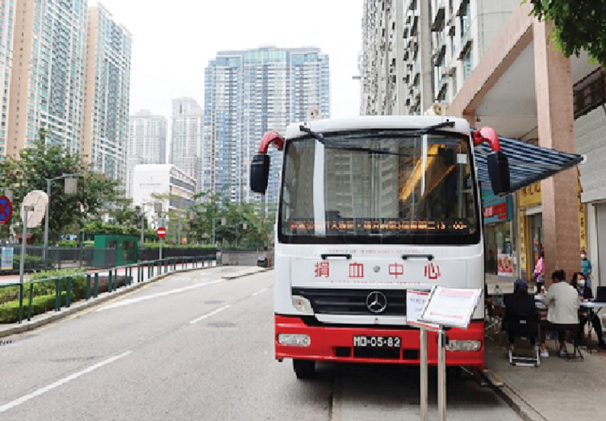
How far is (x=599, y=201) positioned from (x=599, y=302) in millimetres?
7518

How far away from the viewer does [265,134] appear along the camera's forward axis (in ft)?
21.4

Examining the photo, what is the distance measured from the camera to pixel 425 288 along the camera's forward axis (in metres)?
5.51

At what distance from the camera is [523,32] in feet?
35.4

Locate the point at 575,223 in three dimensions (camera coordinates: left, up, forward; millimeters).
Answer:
(-5091, -233, 9495)

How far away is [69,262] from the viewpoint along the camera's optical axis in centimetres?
3270

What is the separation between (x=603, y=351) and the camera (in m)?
8.78

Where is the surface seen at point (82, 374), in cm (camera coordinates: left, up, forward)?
(309, -230, 713)

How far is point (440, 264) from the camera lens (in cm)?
554

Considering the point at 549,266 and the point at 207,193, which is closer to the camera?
the point at 549,266

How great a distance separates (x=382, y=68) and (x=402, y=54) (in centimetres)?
1575

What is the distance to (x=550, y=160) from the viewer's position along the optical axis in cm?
861

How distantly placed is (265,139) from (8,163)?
37.1 metres

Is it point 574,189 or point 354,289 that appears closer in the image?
point 354,289

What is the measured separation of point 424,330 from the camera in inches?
171

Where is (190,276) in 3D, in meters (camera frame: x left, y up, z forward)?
(7.12, -4.18, 32.34)

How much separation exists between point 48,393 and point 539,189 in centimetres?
2121

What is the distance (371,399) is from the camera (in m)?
6.00

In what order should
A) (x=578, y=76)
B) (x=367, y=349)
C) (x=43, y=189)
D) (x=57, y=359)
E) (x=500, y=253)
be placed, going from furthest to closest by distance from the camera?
(x=43, y=189)
(x=500, y=253)
(x=578, y=76)
(x=57, y=359)
(x=367, y=349)

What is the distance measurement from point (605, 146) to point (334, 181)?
1143 cm

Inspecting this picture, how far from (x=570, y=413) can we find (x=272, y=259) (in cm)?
5349

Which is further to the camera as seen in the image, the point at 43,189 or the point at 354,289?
the point at 43,189

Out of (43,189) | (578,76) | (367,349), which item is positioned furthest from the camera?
(43,189)
